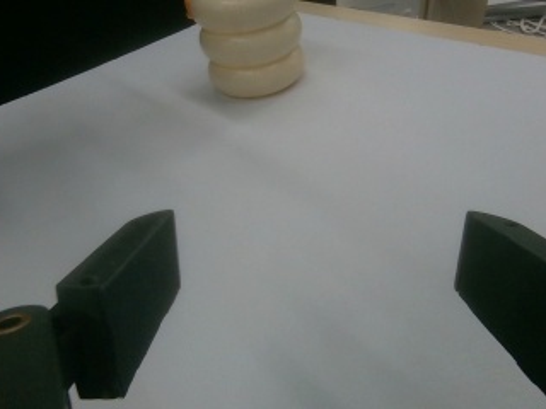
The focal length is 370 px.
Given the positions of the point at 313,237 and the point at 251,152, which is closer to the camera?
the point at 313,237

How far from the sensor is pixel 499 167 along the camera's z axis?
254 millimetres

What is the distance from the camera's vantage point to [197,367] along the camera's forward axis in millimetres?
187

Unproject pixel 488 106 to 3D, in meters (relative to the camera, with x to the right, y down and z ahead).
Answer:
(0.183, -0.083, 0.307)

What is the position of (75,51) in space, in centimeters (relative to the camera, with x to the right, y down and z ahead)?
(-27.7, -21.5, 52.5)

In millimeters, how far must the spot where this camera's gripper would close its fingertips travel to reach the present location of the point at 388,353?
101

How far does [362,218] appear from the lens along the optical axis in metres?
0.240

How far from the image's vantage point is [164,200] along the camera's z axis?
28.6 centimetres

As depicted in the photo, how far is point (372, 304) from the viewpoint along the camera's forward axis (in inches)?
7.71

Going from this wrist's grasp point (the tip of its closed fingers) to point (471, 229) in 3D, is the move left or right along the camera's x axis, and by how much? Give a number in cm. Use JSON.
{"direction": "right", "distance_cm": 3.8}

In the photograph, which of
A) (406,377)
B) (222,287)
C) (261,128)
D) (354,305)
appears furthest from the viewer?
(261,128)

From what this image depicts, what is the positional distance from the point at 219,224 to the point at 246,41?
0.180 m

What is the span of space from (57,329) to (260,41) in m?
0.322

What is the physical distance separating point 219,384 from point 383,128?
0.231m

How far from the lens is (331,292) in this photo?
0.206m

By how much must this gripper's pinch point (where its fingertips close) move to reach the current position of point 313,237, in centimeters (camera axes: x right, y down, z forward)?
(1.4, 1.5, 12.4)

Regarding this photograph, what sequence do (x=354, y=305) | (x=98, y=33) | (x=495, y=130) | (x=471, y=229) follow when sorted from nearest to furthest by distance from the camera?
(x=471, y=229), (x=354, y=305), (x=495, y=130), (x=98, y=33)

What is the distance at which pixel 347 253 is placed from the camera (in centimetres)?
22.3

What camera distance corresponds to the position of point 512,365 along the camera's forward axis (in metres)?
0.162

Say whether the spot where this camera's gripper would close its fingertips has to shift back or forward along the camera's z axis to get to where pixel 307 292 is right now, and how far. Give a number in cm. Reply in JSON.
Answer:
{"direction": "forward", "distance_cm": 9.6}

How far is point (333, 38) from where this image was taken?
461mm

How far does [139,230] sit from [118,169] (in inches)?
10.33

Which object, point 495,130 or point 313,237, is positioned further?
point 495,130

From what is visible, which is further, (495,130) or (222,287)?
(495,130)

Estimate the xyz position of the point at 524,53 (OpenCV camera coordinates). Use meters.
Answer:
(0.254, -0.153, 0.364)

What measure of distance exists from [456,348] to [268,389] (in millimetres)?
91

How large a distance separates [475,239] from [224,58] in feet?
1.043
